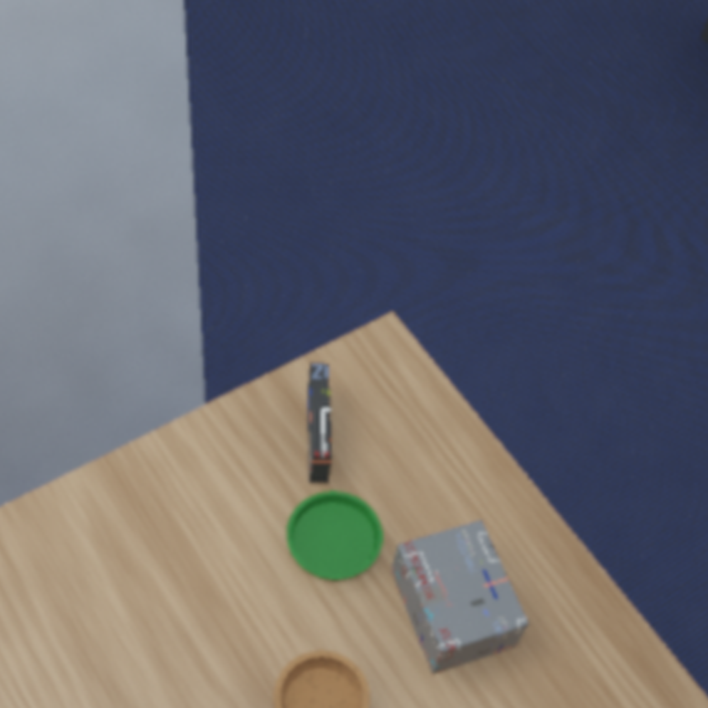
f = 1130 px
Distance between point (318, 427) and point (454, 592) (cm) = 16.0 cm
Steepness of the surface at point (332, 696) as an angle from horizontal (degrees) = 0 degrees
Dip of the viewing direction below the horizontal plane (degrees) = 55 degrees
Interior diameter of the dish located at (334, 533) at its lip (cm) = 6.4 cm
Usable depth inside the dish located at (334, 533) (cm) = 0.8 cm
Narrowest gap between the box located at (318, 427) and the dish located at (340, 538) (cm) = 1.1 cm
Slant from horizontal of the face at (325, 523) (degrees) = 0 degrees
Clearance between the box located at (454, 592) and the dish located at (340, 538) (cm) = 1.2 cm
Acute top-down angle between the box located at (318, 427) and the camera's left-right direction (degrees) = 88 degrees
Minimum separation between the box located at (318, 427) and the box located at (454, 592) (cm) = 8.3 cm
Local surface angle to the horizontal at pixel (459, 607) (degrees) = 0 degrees
